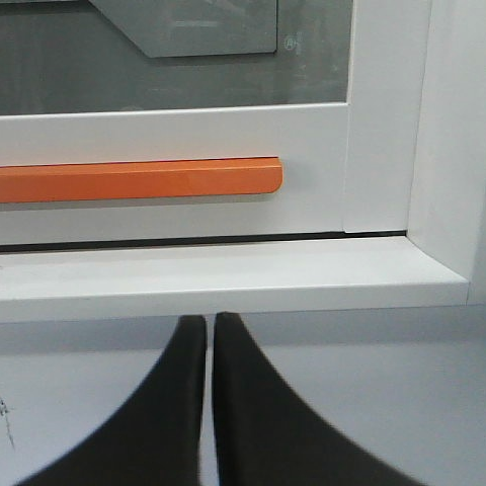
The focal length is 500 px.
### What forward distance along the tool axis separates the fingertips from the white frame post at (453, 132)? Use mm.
About 273 millimetres

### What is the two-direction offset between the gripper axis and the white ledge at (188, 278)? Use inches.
Left 0.5 inches, down 4.1 inches

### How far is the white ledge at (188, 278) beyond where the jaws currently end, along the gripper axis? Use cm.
About 24.2 centimetres

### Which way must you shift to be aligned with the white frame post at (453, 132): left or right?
Right

